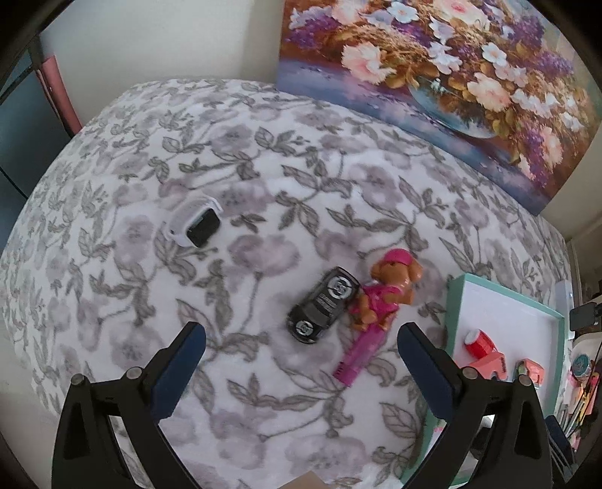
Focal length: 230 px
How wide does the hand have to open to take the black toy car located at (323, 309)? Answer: Something like 3.1 cm.
